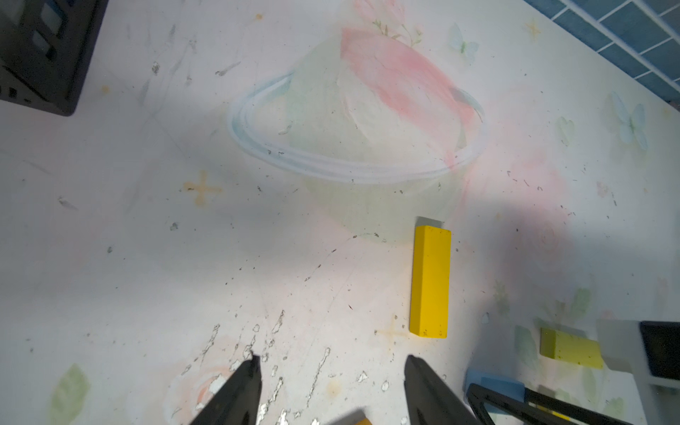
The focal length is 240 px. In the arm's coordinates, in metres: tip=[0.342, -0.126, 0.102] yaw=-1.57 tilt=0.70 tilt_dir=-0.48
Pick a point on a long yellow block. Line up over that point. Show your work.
Long yellow block: pixel (430, 281)
Going straight down, the gripper lands at: (289, 314)
Gap right in the picture ≈ 0.119 m
Gap up in the picture ≈ 0.020 m
Picture right, in the arm's axes = (cos(yaw), sin(yaw)) = (cos(-1.57), sin(-1.57)) = (0.001, -1.000)
Picture up, in the arm's axes = (-sin(yaw), cos(yaw)) = (1.000, 0.001)
Move = gap right × picture right + gap up × picture up = 0.119 × (0.001, -1.000) + 0.020 × (1.000, 0.001) = (0.020, -0.119) m
New position = tip + move = (0.342, -0.126) + (0.020, -0.119) = (0.362, -0.245) m
Distance to move = √(0.020² + (-0.119)²) = 0.121 m
Lined up to begin with (within 0.02 m)? 0.121 ≥ 0.02, so no
